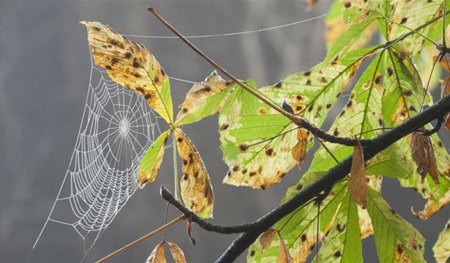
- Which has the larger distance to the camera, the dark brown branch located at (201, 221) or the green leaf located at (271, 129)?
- The green leaf, it's more distant.
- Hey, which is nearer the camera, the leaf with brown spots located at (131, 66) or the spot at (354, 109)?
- The leaf with brown spots located at (131, 66), I think.
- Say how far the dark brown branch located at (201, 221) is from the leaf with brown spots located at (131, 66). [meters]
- My estimate is 0.157 m.
